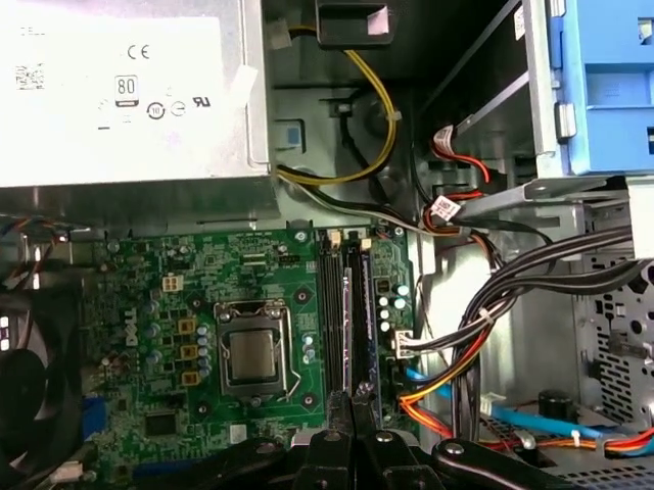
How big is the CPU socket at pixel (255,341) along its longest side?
7.1 centimeters
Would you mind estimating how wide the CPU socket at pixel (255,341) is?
4.9 centimeters
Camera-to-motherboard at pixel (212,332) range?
28.8 centimeters
